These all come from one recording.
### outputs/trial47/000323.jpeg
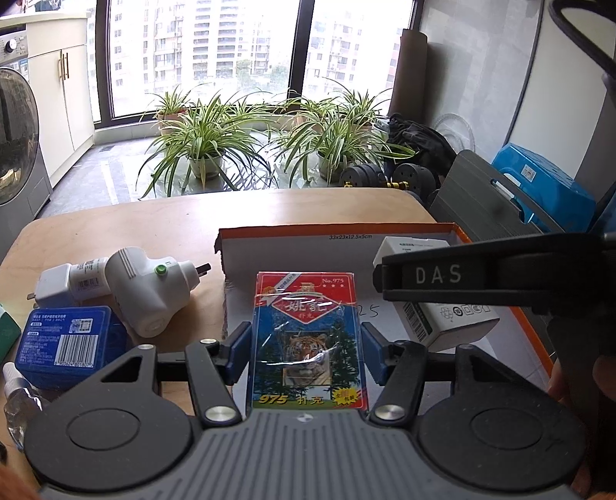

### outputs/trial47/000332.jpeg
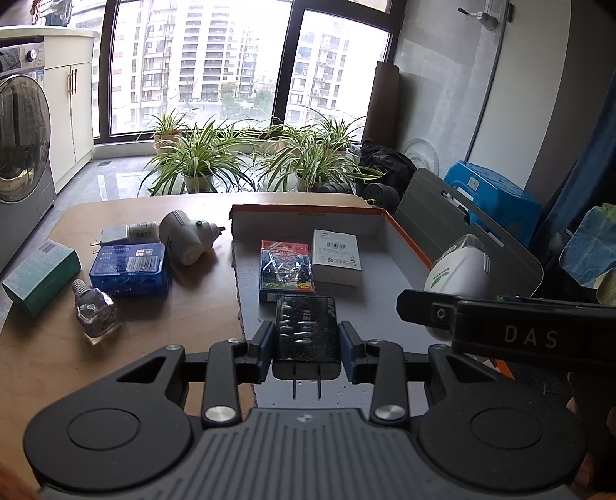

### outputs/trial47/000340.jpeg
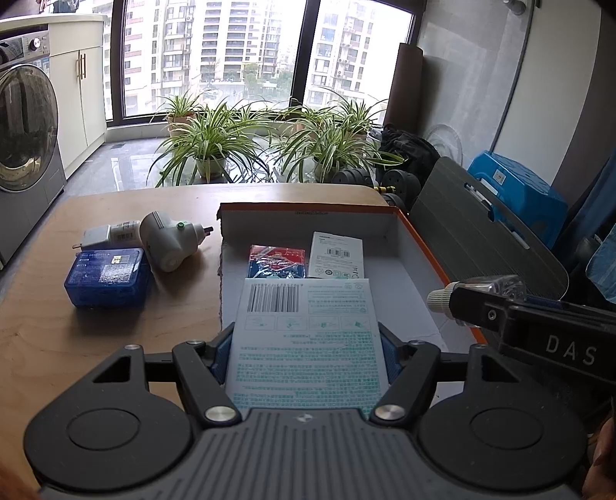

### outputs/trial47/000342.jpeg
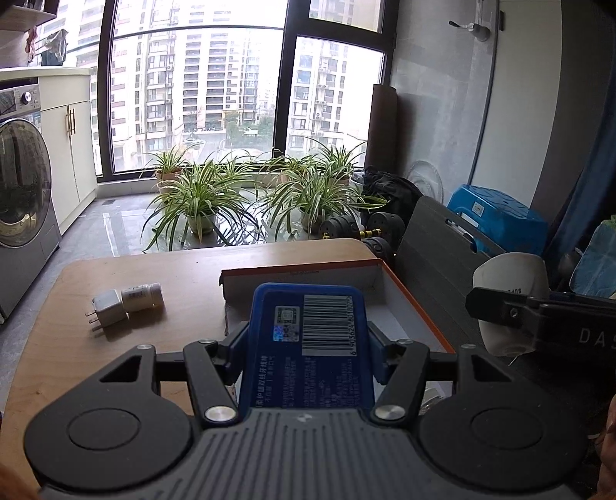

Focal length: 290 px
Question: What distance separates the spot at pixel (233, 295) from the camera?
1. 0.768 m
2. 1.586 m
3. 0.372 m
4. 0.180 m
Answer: 3

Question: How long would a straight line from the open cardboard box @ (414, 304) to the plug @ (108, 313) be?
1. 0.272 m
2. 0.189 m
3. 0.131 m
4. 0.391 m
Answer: 4

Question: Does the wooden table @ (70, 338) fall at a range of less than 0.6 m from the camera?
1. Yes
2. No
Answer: 1

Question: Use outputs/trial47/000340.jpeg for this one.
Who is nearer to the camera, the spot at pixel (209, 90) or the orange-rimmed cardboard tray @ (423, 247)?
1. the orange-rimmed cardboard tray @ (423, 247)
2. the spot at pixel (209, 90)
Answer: 1

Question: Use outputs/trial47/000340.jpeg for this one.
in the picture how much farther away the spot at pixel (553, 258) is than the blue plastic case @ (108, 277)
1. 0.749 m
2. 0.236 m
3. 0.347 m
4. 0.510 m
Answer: 2

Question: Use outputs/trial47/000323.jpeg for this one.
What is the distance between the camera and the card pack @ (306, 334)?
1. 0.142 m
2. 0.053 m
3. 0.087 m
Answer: 1

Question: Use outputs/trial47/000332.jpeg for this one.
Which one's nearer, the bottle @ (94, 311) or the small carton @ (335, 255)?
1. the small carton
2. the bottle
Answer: 2

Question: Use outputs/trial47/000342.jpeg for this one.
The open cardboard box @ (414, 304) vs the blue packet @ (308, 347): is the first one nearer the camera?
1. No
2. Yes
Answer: 1

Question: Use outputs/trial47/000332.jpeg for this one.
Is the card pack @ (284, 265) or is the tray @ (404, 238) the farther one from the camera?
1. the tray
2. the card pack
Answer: 1

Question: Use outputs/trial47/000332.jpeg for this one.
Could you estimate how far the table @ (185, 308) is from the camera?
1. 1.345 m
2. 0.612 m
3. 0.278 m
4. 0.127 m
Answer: 3

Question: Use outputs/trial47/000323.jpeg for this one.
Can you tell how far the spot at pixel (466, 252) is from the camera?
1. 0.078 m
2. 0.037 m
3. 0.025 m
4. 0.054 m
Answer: 1

